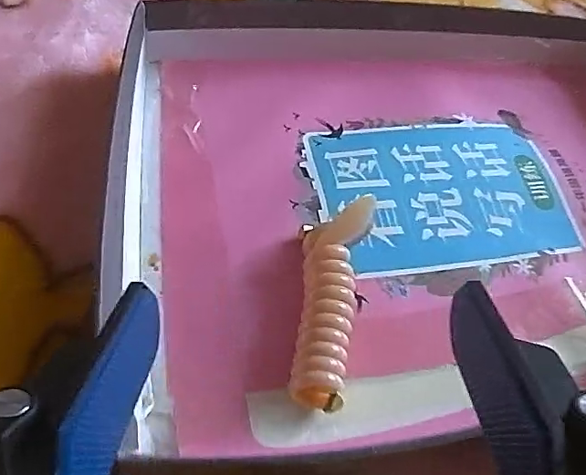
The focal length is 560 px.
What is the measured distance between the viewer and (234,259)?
8.63 inches

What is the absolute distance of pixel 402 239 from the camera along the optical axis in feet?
0.763

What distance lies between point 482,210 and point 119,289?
16.1 centimetres

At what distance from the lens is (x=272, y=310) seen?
0.681ft

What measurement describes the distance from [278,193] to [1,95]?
0.509 feet

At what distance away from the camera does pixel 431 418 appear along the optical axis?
0.184 meters

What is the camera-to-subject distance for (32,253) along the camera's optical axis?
207 mm

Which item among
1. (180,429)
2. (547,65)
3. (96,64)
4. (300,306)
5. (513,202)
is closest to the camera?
(180,429)

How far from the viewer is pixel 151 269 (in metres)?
0.212

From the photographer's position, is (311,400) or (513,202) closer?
(311,400)

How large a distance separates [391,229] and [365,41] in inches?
4.97

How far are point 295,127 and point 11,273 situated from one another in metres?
0.148

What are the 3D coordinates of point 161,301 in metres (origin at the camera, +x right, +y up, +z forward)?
(-0.049, -0.024, 0.205)

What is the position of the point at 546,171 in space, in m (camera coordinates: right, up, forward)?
(0.129, 0.031, 0.265)

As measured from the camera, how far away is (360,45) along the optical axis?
303mm

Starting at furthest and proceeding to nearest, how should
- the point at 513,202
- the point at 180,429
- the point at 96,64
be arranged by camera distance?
the point at 96,64
the point at 513,202
the point at 180,429

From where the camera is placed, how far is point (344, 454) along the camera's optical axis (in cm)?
14.1

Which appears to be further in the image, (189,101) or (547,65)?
(547,65)

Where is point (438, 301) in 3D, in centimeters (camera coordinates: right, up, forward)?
(5.7, -2.6, 21.7)

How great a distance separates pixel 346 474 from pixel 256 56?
219mm

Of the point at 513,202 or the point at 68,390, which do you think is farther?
the point at 513,202

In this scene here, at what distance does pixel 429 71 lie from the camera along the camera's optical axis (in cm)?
30.9

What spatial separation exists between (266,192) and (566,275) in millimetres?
138
